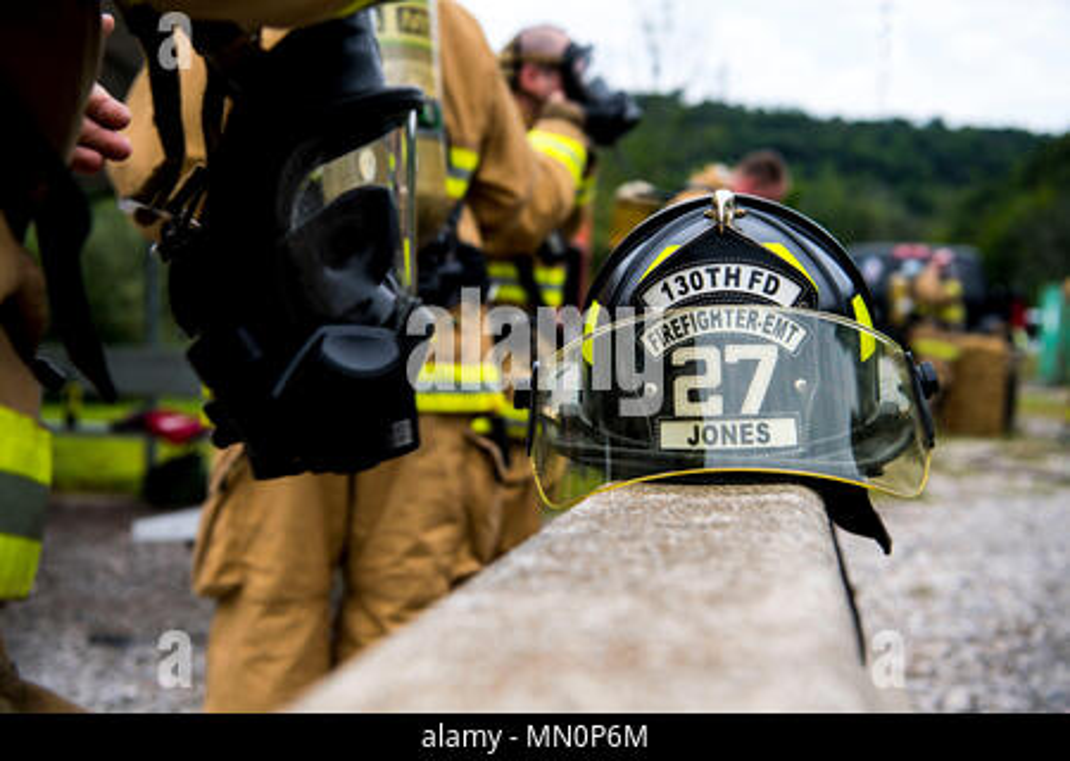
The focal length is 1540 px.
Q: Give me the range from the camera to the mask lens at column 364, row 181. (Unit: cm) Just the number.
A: 111.6
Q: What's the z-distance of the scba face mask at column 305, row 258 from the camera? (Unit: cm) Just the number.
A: 104.7
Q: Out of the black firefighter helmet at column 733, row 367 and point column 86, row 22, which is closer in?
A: point column 86, row 22
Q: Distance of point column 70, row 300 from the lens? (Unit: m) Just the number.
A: 0.971
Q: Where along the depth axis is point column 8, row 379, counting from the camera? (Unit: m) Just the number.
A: 0.981
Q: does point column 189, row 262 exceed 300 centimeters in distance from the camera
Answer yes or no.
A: No
